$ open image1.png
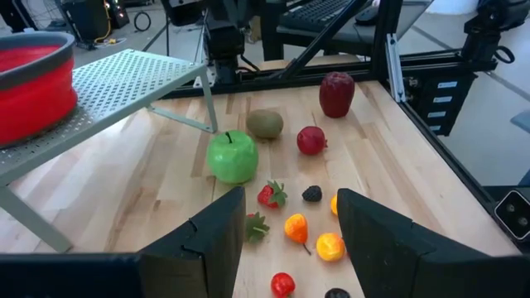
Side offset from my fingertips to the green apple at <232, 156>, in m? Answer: 0.059 m to the left
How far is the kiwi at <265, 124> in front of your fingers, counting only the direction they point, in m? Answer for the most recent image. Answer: 0.365 m
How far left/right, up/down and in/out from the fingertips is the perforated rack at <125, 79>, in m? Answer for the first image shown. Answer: 0.234 m to the left / 0.020 m up / 0.333 m forward
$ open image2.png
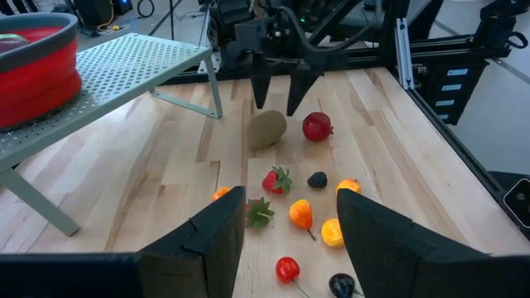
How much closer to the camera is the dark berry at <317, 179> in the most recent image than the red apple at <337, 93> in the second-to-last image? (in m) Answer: 0.129 m
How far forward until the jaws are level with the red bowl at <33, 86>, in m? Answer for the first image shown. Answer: 0.175 m
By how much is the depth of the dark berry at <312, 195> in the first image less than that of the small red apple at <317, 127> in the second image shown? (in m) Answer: 0.056 m
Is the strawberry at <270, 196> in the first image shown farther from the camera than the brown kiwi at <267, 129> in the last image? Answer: No
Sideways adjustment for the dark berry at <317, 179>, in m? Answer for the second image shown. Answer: 0.057 m to the right
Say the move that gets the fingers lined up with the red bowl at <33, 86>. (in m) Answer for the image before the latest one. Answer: 0.245 m to the left / 0.026 m up
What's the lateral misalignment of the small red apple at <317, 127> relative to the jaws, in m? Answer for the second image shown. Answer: 0.068 m to the right
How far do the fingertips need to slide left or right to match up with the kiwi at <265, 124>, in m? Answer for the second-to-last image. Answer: 0.015 m to the left
